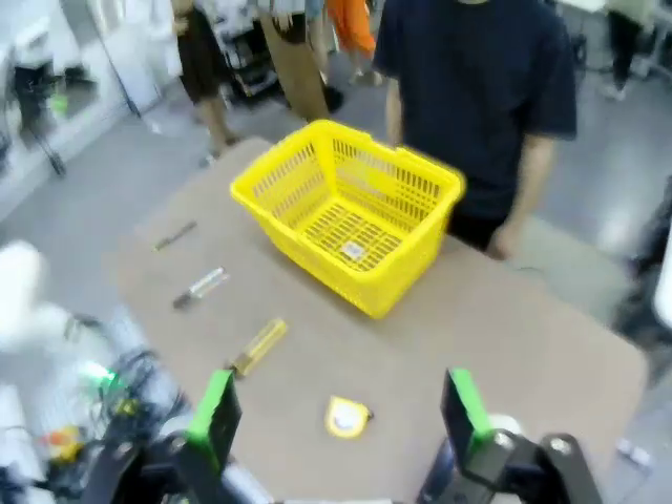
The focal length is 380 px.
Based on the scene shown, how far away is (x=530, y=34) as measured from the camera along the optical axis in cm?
53.0

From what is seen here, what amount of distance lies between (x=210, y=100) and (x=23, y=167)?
2311mm

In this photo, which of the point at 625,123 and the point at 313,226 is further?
the point at 625,123

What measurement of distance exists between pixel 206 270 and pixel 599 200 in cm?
217.6

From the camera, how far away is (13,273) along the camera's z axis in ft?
2.034

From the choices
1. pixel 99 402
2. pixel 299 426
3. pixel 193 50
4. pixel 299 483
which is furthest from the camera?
pixel 193 50

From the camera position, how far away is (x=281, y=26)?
164.4cm

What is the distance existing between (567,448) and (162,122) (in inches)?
135.15

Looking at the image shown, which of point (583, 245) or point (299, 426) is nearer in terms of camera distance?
point (299, 426)

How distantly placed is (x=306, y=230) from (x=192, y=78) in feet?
5.432

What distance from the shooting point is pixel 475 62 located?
0.615 m

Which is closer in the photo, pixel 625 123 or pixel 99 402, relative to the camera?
pixel 99 402

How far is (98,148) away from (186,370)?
3.357 metres

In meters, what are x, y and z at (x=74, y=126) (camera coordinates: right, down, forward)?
(-2.523, -1.303, 2.893)

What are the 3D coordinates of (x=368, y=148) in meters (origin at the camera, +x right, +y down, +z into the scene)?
(0.059, -0.214, 0.697)

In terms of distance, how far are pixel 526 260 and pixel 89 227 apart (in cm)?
280.9

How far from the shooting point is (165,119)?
2892 millimetres

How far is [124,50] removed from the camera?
276.4 cm

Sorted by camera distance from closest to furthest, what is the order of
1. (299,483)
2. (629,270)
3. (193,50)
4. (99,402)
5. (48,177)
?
(299,483) < (99,402) < (629,270) < (193,50) < (48,177)

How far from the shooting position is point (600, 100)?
2467 millimetres

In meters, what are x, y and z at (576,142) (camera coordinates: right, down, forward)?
(1.670, -0.833, 2.200)

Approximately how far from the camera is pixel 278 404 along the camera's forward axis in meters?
0.616

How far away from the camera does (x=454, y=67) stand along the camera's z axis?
653 mm
